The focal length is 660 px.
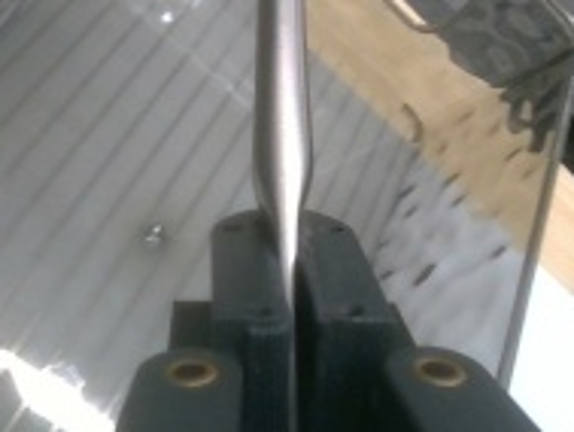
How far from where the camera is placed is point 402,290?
0.23 meters

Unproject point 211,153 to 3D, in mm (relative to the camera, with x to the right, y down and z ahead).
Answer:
(-27, -21, 226)

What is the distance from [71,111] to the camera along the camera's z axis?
0.20 metres

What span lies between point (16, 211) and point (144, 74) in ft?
0.22

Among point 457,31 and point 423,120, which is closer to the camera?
point 457,31

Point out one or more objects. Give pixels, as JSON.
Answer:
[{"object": "metal utensil", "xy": [274, 38]}]

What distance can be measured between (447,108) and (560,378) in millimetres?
127

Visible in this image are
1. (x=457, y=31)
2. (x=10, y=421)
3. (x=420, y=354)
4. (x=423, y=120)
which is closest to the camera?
(x=420, y=354)

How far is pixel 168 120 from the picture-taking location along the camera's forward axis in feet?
0.72

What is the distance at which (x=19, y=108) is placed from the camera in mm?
189

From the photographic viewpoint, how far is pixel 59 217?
0.615 feet

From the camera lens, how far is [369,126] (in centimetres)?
27.6

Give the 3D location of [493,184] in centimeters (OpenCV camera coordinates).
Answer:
(6.7, -1.0, 22.6)

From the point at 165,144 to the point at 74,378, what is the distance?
0.266ft

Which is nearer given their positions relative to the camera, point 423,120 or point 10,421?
point 10,421

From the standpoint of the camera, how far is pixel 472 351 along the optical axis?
0.591 feet

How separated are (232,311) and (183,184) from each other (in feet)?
0.47

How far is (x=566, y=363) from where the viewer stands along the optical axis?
303mm
